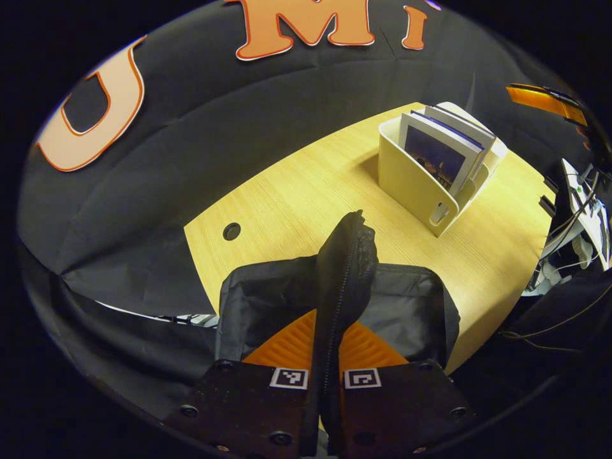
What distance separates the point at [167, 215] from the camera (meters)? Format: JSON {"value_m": 0.493}
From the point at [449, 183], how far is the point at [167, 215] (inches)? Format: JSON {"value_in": 27.5}
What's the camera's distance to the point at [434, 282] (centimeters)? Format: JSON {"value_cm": 30.7}
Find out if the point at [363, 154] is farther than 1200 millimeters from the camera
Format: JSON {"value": false}
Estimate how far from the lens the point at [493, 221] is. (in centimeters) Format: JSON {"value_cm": 37.5}
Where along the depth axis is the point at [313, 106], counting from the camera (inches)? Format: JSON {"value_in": 18.2}
